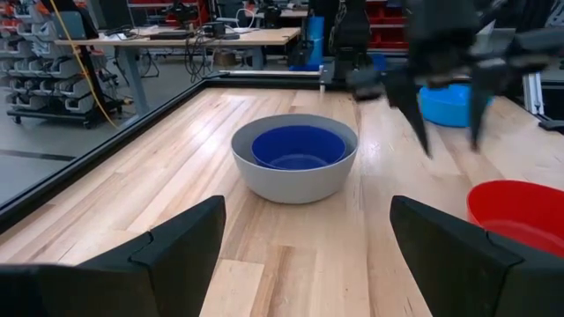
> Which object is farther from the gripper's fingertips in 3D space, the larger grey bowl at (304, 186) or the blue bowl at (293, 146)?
The blue bowl
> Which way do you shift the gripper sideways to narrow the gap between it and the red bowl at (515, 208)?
Right
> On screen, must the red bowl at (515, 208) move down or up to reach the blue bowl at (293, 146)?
Up
